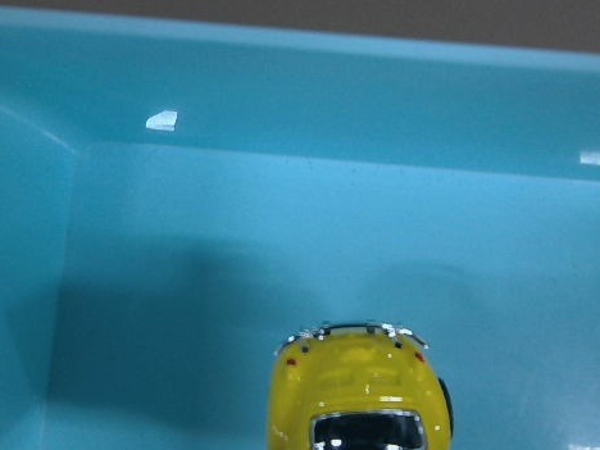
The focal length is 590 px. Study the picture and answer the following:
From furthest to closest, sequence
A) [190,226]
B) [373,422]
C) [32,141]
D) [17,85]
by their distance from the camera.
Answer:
[190,226], [32,141], [17,85], [373,422]

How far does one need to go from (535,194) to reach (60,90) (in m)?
0.18

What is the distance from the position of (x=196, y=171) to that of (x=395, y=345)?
0.13 m

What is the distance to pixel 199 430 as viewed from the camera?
0.777ft

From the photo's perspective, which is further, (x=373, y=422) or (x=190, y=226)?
(x=190, y=226)

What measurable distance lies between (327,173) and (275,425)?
12.7 centimetres

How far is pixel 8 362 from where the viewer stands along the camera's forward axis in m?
0.22

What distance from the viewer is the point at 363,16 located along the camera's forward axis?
0.839 feet

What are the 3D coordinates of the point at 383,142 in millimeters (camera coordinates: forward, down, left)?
(215, -30, -31)

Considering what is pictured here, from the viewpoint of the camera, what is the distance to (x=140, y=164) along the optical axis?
0.812 ft

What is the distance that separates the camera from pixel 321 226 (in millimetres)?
241

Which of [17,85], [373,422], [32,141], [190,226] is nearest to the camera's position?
[373,422]

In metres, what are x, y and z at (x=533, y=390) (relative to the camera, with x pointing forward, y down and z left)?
(0.231, 0.065, -0.092)

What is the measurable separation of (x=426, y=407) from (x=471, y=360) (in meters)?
0.11

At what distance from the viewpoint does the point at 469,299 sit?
0.23m

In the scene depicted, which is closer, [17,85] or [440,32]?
[17,85]

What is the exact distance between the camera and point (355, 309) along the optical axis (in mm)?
237

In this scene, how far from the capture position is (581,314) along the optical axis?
233 millimetres

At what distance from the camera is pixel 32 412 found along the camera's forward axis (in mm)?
235

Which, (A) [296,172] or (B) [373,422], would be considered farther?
(A) [296,172]

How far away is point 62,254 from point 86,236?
0.039 ft

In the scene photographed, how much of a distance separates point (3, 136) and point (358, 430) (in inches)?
6.24

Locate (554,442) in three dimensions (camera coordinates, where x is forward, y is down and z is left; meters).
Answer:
(0.229, 0.085, -0.100)
